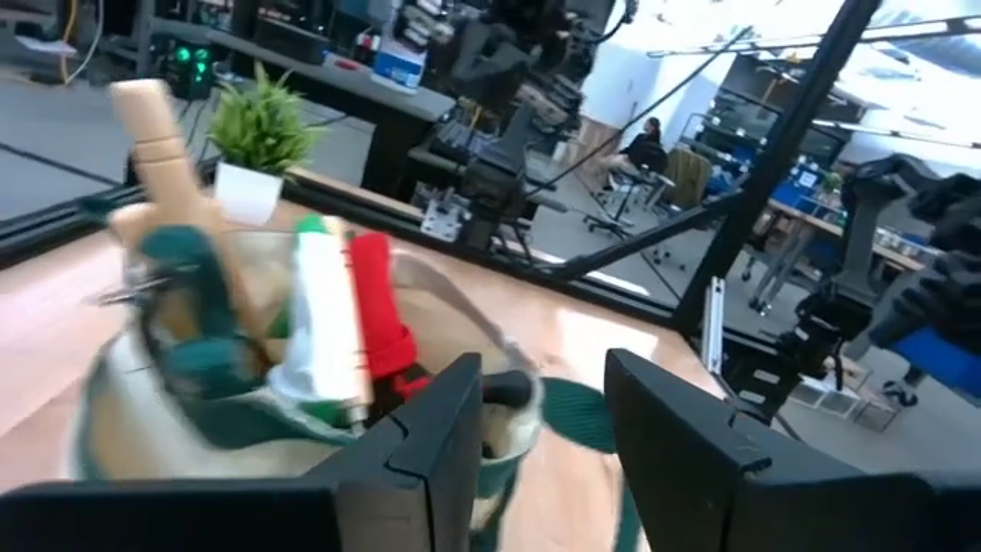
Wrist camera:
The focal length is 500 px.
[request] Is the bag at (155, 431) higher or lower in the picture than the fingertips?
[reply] Lower.
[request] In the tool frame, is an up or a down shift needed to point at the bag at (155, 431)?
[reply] Down.
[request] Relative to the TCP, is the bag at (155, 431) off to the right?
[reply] No.
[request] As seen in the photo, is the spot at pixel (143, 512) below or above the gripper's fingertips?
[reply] Below.
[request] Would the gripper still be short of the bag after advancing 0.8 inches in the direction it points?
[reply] Yes.
